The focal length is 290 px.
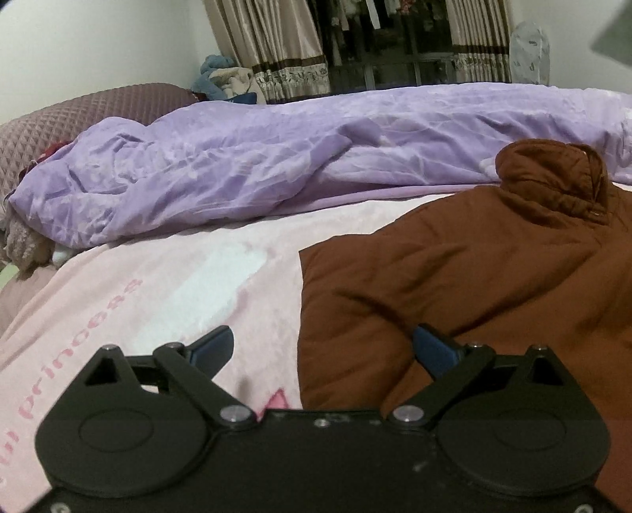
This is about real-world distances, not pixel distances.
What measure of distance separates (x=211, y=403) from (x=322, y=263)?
129mm

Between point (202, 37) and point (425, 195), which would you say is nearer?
point (425, 195)

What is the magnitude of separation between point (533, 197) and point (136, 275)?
0.40m

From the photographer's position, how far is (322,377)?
120 millimetres

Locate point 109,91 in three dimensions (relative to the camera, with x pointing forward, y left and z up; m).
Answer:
(1.033, 1.100, 0.858)

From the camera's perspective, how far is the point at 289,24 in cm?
163.4

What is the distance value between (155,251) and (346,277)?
265 millimetres

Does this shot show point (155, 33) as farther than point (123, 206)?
Yes

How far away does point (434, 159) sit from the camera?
30.1 centimetres

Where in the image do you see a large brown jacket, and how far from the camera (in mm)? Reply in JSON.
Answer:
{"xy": [474, 276], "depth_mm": 145}

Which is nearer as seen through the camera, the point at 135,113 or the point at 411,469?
the point at 411,469

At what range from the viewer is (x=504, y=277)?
0.14 m

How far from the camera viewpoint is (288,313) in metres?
0.19

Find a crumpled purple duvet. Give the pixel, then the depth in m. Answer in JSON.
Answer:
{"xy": [276, 158], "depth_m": 0.339}

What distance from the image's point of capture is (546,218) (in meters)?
0.17

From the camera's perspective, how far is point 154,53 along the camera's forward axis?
1.49 meters

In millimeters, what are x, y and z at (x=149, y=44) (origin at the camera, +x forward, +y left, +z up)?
(1417, 1239, 1529)

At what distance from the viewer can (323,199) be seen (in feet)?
1.03

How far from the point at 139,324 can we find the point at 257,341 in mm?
122

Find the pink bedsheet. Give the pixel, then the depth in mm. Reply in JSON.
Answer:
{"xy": [177, 284], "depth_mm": 248}

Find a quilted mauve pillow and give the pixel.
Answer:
(78, 118)
